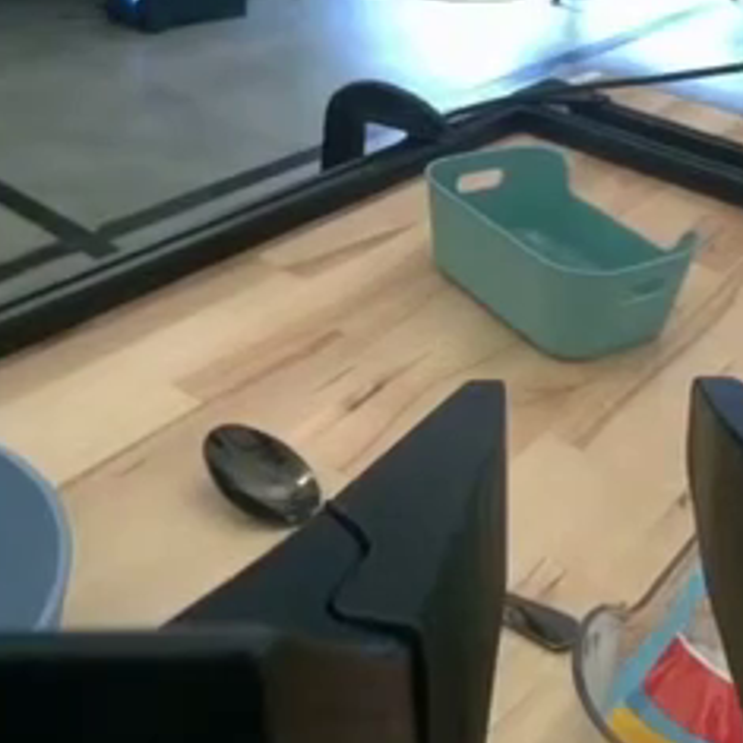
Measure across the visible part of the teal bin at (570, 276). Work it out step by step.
True size ~ 15.9 cm
Opposite edges: (427, 176), (665, 321)
Size in pixels = sqrt((665 - 427)**2 + (321 - 176)**2) = 279 px
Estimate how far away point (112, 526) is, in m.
0.40
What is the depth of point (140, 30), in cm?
373.0
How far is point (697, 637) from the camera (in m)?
0.26
